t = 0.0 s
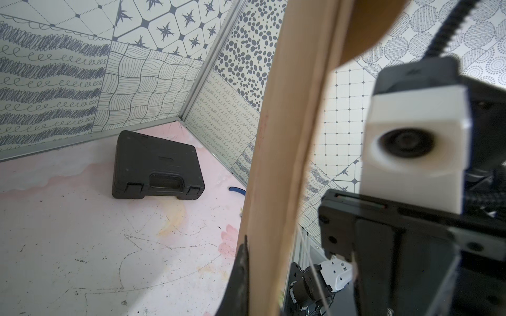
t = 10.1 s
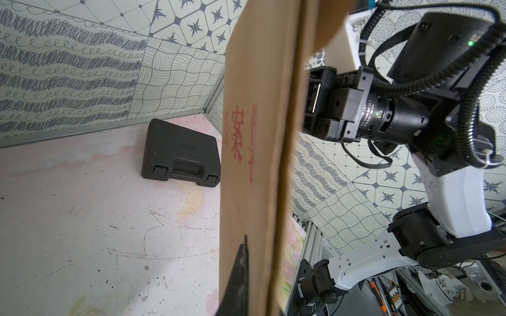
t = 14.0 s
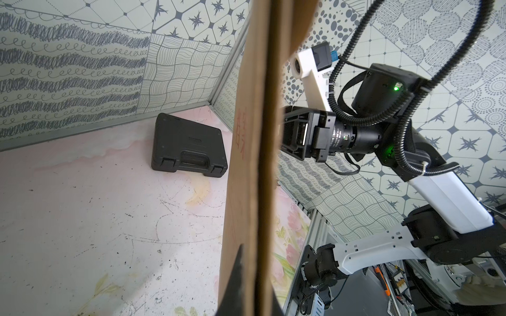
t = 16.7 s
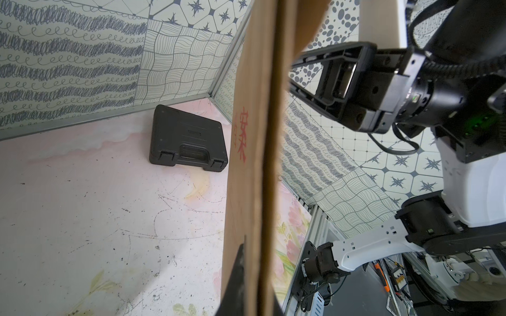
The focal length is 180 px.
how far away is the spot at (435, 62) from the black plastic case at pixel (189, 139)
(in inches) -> In the real scene, the black plastic case at pixel (189, 139) and the spot at (435, 62) are separated by 20.9 in, point to point.
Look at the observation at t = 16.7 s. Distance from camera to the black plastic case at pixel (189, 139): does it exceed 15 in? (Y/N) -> Y
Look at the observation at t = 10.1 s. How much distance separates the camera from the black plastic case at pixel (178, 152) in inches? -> Along the camera's viewing axis, the black plastic case at pixel (178, 152) is 21.1 in out.
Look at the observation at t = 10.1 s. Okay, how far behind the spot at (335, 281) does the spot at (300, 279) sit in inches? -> Measured from the camera, the spot at (300, 279) sits behind the spot at (335, 281) by 4.9 in.
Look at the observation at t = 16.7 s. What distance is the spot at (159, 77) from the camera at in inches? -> The distance between the lens and the spot at (159, 77) is 23.7 in.
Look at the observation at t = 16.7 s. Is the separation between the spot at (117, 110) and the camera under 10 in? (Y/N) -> N
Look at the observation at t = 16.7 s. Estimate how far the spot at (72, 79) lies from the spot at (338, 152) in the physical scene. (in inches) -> The real-world distance between the spot at (338, 152) and the spot at (72, 79) is approximately 33.2 in.
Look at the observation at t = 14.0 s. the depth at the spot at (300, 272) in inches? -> Measured from the camera, the spot at (300, 272) is 22.7 in away.
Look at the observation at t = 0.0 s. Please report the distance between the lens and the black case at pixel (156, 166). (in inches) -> The distance between the lens and the black case at pixel (156, 166) is 19.5 in.
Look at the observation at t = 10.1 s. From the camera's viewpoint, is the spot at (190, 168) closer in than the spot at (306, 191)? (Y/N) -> Y
